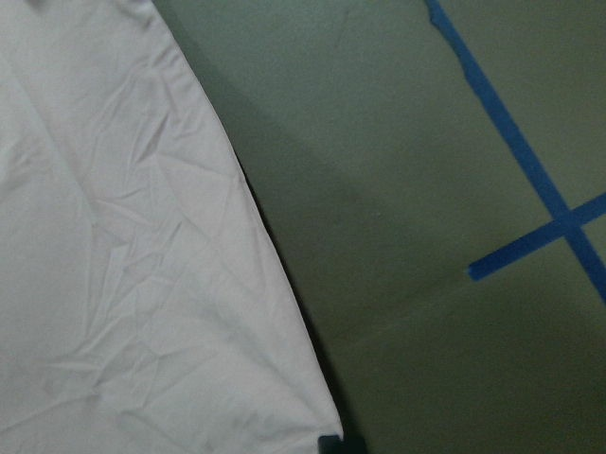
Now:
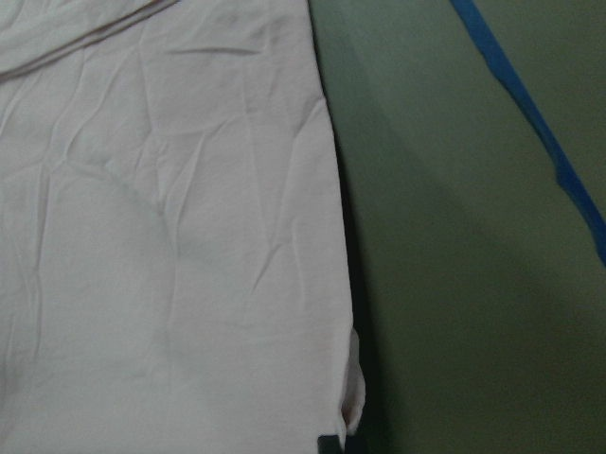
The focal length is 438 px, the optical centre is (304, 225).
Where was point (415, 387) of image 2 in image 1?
[313, 171]
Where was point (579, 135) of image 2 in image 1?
out of view
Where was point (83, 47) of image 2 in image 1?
out of view
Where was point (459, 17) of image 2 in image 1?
out of view
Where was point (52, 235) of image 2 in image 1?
out of view
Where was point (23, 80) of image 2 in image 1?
out of view
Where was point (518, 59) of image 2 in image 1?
out of view
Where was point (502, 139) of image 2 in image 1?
out of view
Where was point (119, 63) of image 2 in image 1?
out of view
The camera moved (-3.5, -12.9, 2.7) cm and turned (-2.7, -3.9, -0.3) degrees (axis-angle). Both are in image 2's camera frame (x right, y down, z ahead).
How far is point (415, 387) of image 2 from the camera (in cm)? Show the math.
Same point in image 1: (313, 171)
Lens distortion: small
Corrected for the turn = (313, 171) rotated by (2.7, 3.9, 0.3) degrees = (343, 150)
Disparity in y = 150 - 387 = -237 px
Pixels from centre = 150 - 225 = -75 px
Depth = (focal length · move down - pixels from centre · move ahead) / disparity = (438 · (-12.9) - (-75) · 2.7) / (-237) = (-5650.2 - (-202.5)) / (-237) = -5447.7 / (-237) = 23.0 cm
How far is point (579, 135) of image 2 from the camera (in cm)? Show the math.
Same point in image 1: out of view, so can't triangulate
Depth by eye ≈ 21.1 cm
